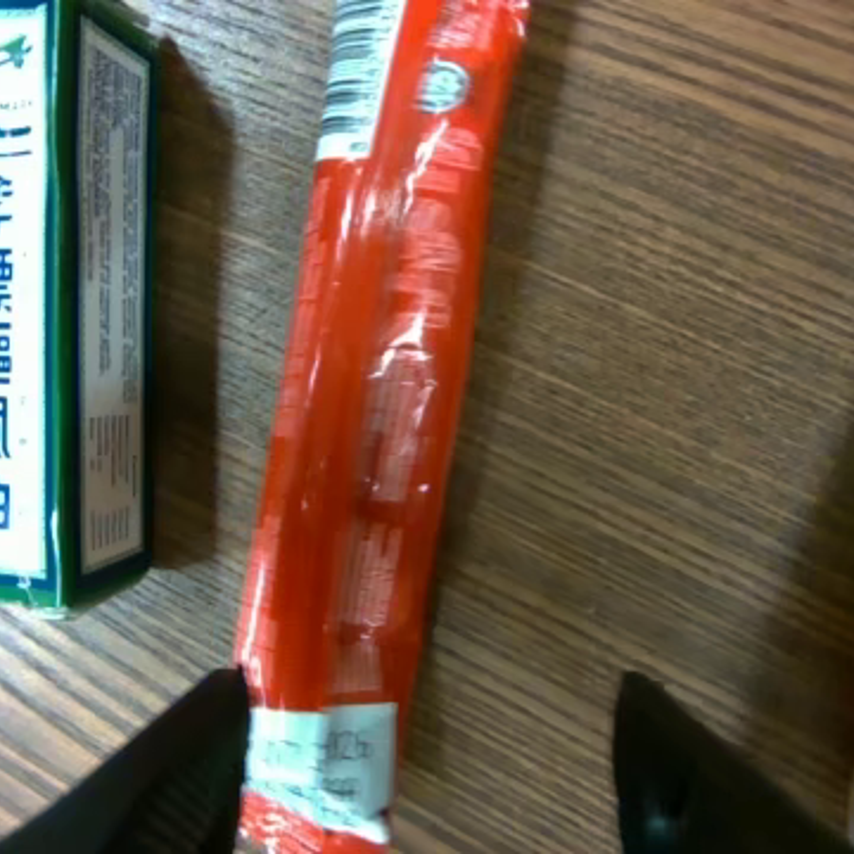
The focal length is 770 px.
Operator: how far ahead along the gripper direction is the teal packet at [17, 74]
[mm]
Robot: It's 48 mm.
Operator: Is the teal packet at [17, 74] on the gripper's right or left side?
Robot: Should be left.
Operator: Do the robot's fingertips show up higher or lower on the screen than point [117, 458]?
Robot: The robot's fingertips are lower in the picture.
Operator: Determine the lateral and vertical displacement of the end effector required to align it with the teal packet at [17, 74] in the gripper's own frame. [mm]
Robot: Shift 59 mm to the left and 71 mm up.
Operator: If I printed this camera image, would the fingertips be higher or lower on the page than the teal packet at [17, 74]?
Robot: The fingertips are lower in the camera image.
